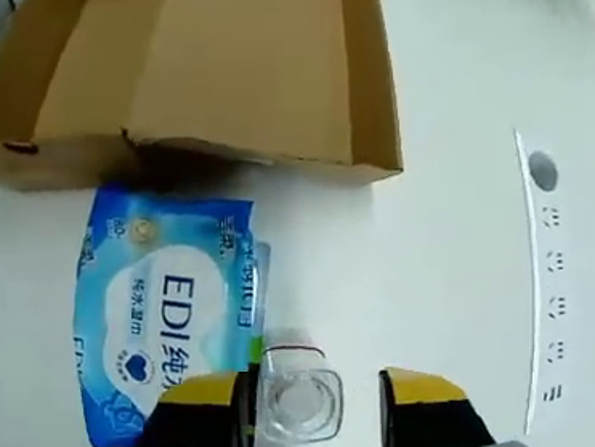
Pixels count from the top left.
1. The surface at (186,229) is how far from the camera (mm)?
~190 mm
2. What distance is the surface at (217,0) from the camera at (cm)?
~19.0 cm
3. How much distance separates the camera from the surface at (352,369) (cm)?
~21.6 cm
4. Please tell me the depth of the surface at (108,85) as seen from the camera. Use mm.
~246 mm
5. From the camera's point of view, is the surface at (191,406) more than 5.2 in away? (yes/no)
no
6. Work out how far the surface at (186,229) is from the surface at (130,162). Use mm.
~54 mm
